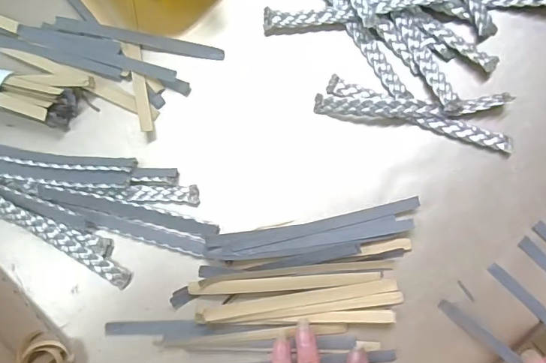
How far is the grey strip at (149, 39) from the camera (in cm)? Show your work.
Edge pixels: (55, 21), (224, 57)
Actual size ~ 13.3 cm
Size in the image = sqrt((224 - 55)**2 + (57 - 21)**2) = 173 px
Focal length ~ 450 px
Depth = focal length * actual size / size in the image = 450 * 13.3 / 173 = 34.6 cm
